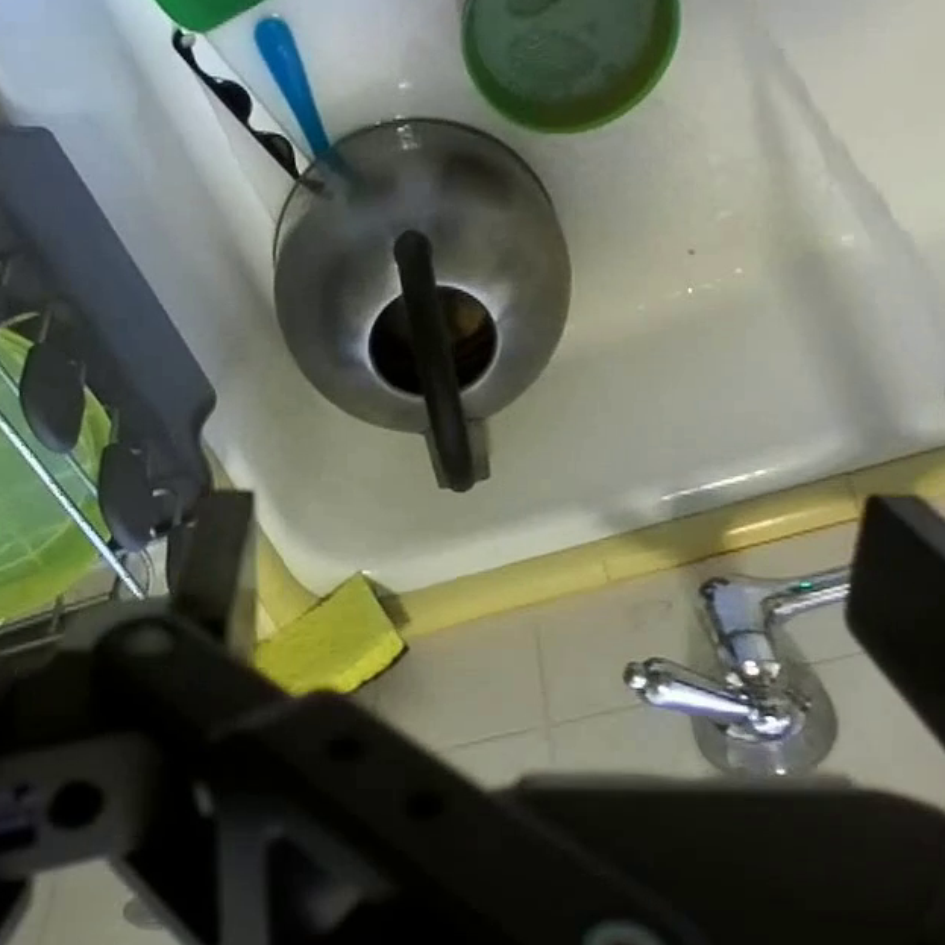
Prompt: Ignore everything else; how wide is the metal kettle at pixel (423, 248)? In m, please.
Response: ~0.190 m

Prompt: Tell me the distance from the viewpoint to the metal kettle at pixel (423, 248). In m, please.
Response: ~0.594 m

